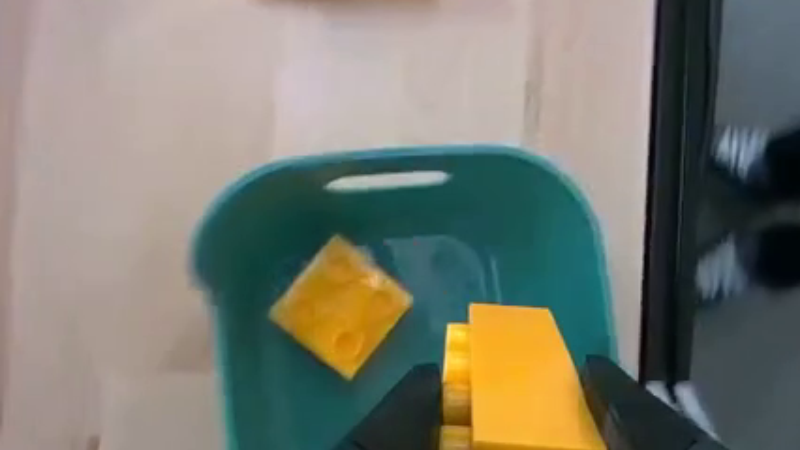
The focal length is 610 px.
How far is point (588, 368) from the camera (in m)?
0.101
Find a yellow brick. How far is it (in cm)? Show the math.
Pixel: (340, 308)
Opposite edges: (307, 348), (374, 265)
Apparent span = sqrt((374 - 307)^2 + (348 - 265)^2) = 107 px
Physical span ≈ 3.2 cm
Distance = focal length * physical span / apparent span = 610 * 3.2 / 107 = 18.2 cm
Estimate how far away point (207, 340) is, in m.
0.200
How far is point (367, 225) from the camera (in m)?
0.199
